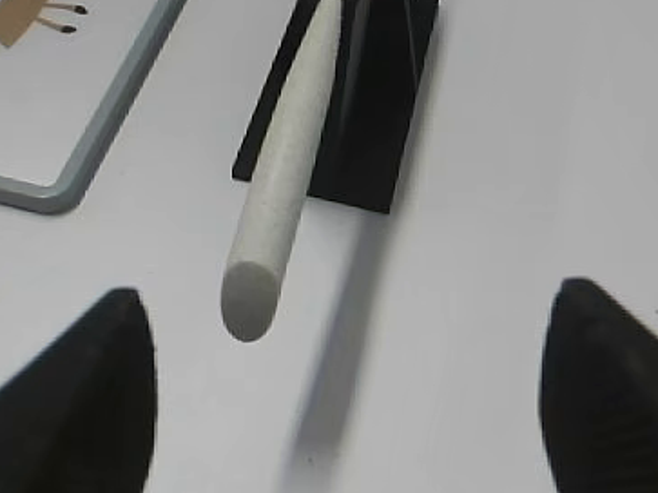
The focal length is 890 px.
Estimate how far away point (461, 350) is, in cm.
38.4
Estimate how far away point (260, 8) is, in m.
0.499
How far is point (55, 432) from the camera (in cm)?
8.4
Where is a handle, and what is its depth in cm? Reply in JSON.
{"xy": [261, 249], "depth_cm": 27.3}
